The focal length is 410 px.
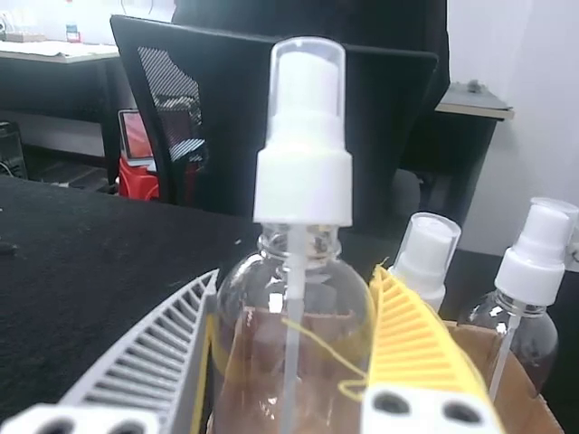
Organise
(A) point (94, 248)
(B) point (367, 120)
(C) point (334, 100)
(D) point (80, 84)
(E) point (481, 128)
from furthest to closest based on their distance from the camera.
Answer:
1. (D) point (80, 84)
2. (E) point (481, 128)
3. (B) point (367, 120)
4. (A) point (94, 248)
5. (C) point (334, 100)

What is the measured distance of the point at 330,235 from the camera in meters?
0.108

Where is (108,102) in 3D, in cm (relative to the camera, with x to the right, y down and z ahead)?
(-96.0, -61.5, 231.8)

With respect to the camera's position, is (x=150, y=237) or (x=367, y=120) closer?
(x=150, y=237)

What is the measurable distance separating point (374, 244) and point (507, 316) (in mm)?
267

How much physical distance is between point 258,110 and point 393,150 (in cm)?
22.0

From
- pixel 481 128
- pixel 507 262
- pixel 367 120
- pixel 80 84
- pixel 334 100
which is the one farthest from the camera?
pixel 80 84

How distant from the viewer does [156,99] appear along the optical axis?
0.694 metres

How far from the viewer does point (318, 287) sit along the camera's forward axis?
0.105 metres

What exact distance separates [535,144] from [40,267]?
1.648 m

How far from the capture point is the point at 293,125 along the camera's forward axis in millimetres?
107

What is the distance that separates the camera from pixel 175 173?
798mm

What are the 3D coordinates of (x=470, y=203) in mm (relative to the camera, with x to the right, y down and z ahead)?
(762, -35, 1654)

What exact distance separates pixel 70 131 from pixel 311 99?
279.8cm

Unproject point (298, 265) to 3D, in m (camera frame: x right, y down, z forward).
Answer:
(0.005, 0.014, 0.106)

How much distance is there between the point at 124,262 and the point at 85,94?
2254 mm

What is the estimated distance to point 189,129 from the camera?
0.710m

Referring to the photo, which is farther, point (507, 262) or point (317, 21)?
point (317, 21)

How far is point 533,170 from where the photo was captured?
153.9cm

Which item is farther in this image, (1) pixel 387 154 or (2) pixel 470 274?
(1) pixel 387 154

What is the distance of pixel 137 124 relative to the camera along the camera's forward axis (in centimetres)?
160.0

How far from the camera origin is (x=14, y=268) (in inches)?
13.82

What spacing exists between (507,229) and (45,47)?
2.429m
